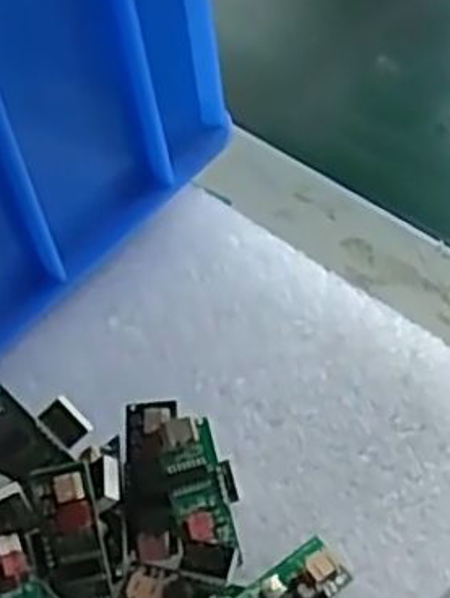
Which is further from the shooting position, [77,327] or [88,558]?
[77,327]

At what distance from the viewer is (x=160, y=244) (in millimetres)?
321

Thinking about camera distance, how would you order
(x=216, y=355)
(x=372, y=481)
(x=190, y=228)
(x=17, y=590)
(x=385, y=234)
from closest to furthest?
(x=17, y=590), (x=372, y=481), (x=216, y=355), (x=190, y=228), (x=385, y=234)

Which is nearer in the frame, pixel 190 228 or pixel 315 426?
pixel 315 426

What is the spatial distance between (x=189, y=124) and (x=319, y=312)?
0.09m

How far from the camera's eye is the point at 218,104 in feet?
1.13

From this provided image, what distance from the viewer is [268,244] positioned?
314mm

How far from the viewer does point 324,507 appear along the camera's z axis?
0.818ft

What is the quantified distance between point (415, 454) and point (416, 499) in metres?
0.01

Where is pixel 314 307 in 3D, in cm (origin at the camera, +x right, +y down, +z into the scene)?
(2.7, 0.3, 29.3)

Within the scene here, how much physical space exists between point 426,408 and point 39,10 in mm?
147

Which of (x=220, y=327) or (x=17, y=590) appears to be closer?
(x=17, y=590)

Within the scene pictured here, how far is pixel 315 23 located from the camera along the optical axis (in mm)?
642

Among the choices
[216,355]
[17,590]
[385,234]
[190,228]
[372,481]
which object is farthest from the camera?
[385,234]

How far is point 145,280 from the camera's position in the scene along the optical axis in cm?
31.3

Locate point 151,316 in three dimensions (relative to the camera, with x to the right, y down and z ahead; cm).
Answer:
(-2.2, 0.5, 30.2)

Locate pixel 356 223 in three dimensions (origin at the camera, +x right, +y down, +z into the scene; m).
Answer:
(0.049, -0.028, 0.363)

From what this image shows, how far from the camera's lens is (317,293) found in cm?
29.7

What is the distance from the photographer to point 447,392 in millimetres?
266

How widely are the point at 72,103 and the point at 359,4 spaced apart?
0.37m

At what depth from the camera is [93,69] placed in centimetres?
30.2

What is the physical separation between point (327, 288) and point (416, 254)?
62 millimetres

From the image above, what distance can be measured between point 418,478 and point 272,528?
1.60 inches
